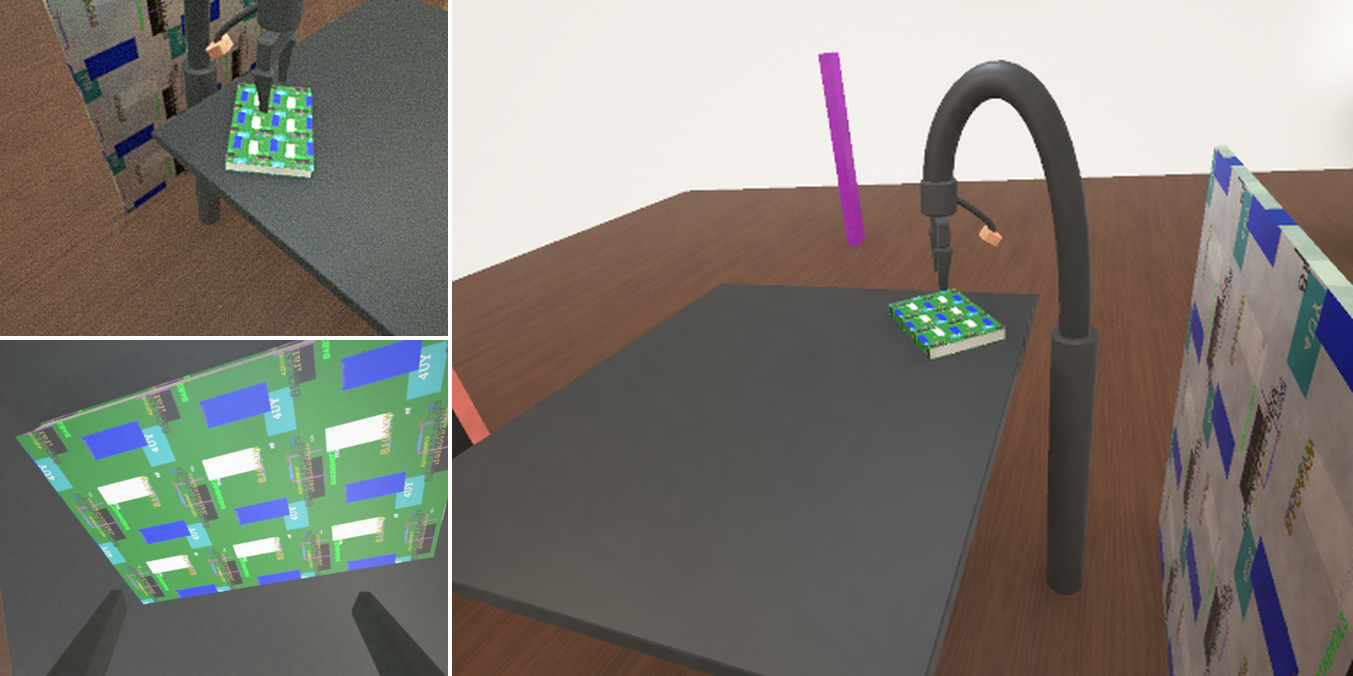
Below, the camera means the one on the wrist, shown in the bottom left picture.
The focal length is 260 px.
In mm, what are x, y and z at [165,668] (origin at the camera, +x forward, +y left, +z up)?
(383, 84, -232)

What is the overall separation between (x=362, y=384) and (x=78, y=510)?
19.3cm

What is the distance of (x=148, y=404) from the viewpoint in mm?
144

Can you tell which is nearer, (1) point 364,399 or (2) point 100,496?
(1) point 364,399

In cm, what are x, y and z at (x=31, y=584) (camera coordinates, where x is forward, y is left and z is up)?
(27.7, 20.1, -8.0)

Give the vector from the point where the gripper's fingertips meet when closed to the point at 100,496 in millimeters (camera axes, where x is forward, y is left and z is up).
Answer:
(61, 91, 49)

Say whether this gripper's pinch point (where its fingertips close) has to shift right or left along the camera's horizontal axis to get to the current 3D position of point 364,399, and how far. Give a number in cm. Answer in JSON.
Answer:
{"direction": "right", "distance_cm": 6.7}

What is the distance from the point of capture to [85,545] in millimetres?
242

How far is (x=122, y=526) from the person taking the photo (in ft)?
0.639

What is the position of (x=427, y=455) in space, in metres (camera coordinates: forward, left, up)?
(0.157, -0.120, 0.031)

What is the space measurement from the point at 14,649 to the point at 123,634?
6.54 inches

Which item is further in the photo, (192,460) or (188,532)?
(188,532)

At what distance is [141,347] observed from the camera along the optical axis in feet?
0.492

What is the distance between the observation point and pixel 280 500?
178 millimetres

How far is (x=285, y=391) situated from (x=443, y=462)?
0.351 ft

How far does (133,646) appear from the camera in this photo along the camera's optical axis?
348 millimetres

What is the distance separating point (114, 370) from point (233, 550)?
144 millimetres

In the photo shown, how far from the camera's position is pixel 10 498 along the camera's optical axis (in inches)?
8.39

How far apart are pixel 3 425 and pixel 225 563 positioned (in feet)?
0.605

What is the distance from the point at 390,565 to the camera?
24.8cm

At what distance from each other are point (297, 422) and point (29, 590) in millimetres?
314

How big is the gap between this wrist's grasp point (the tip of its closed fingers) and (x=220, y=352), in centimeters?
13.4

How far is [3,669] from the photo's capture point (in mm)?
1987

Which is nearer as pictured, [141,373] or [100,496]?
[141,373]
